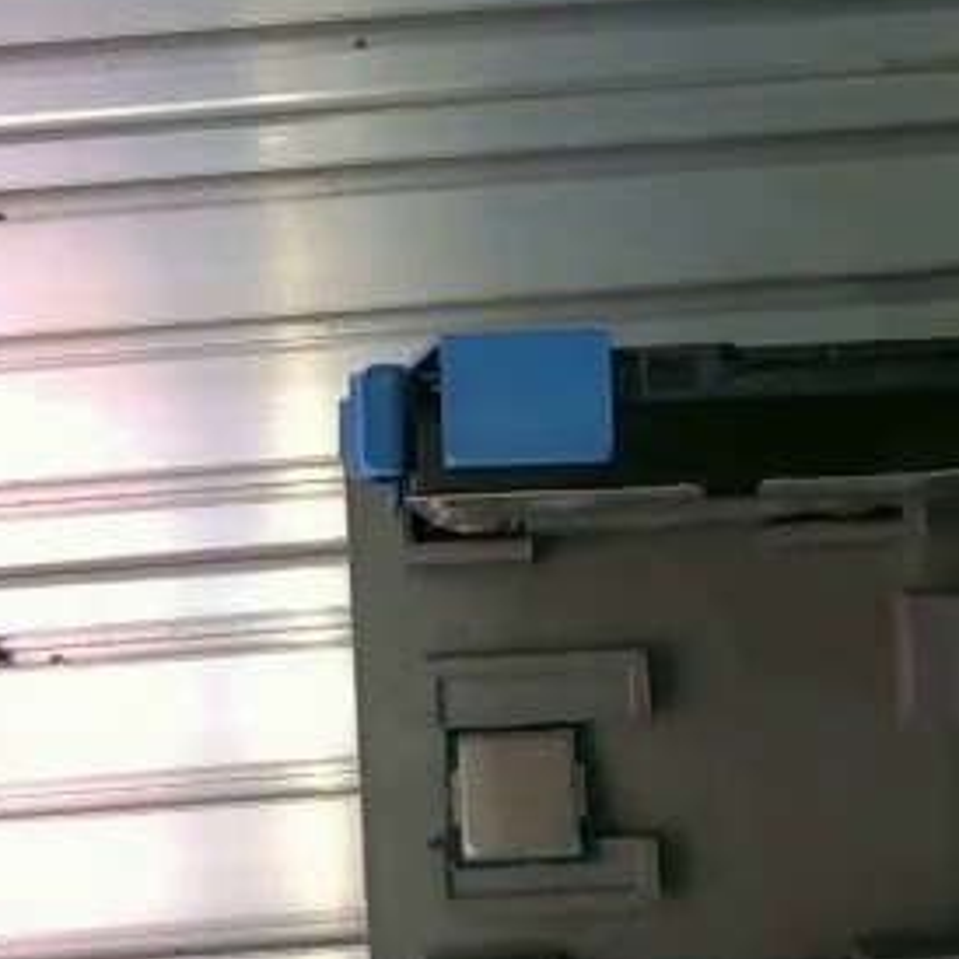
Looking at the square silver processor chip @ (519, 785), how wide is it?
3.3 centimeters
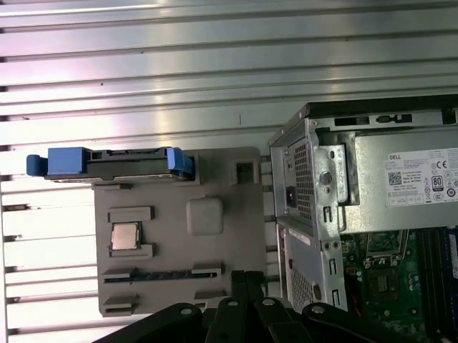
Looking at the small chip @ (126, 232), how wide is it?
3.4 centimeters
